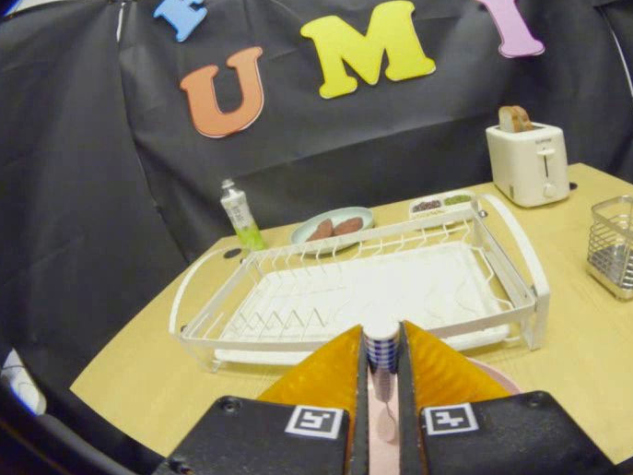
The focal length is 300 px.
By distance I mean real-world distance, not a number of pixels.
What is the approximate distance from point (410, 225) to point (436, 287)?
136 mm

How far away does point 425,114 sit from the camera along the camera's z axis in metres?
0.73

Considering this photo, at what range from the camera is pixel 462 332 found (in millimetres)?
221

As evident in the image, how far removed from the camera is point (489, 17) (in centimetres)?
52.7

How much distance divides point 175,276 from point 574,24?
176.2 centimetres

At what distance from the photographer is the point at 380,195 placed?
0.87 metres

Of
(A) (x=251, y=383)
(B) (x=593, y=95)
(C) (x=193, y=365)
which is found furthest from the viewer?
(B) (x=593, y=95)

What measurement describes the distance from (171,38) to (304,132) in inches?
28.58

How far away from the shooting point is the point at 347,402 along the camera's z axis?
0.272ft

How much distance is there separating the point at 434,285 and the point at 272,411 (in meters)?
0.36

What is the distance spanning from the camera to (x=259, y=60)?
76.1 centimetres

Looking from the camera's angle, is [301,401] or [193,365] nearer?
[301,401]

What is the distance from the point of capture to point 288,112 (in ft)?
2.69

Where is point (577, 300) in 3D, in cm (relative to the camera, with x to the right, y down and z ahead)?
(28.5, 9.4, 23.2)

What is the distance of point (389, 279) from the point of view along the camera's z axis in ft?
1.44

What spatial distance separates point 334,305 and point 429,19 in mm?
903

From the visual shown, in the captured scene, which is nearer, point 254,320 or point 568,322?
point 568,322

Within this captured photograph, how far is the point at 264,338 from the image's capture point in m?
0.39

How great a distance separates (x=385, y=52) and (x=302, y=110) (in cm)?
31.8

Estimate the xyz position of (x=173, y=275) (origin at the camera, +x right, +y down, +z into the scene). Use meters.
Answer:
(-0.550, 0.172, 1.025)

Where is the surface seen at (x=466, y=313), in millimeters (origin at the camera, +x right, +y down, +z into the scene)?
(171, 107, 308)

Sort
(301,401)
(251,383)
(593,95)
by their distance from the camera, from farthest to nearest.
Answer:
1. (593,95)
2. (251,383)
3. (301,401)

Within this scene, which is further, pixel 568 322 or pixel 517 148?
pixel 517 148
